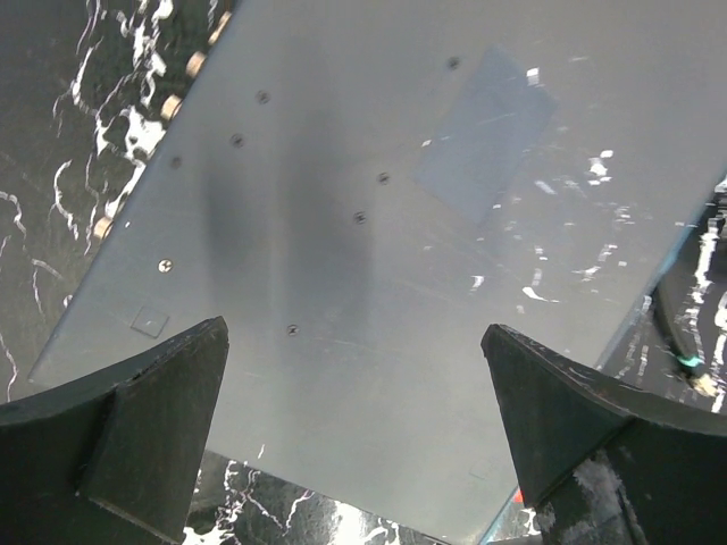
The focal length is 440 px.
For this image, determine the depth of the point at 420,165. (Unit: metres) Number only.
0.229
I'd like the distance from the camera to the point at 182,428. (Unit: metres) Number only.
0.110
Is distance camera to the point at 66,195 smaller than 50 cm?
yes
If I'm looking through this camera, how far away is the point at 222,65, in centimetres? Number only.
19.7
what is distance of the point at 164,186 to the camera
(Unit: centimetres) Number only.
20.1
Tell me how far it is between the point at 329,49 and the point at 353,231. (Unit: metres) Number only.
0.087
